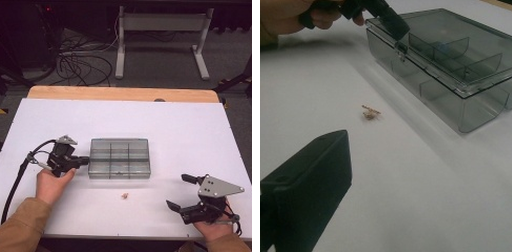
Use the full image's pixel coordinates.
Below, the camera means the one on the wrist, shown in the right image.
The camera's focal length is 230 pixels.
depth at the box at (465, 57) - 303 millimeters
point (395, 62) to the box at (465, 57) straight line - 113 millimeters
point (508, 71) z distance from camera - 181 millimeters
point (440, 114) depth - 213 millimeters
